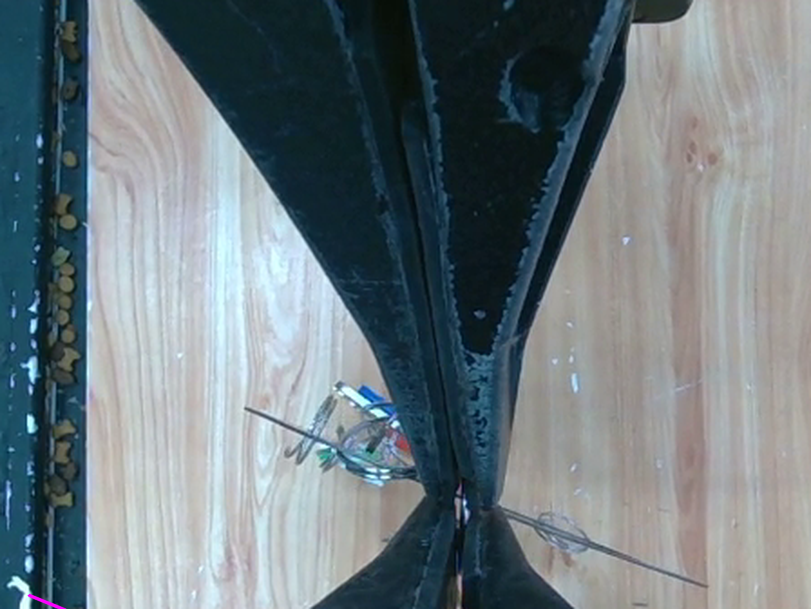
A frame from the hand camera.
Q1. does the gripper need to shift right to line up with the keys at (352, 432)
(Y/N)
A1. N

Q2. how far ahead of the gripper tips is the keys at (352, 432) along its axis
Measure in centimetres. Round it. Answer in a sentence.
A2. The keys at (352, 432) is 13 centimeters ahead.

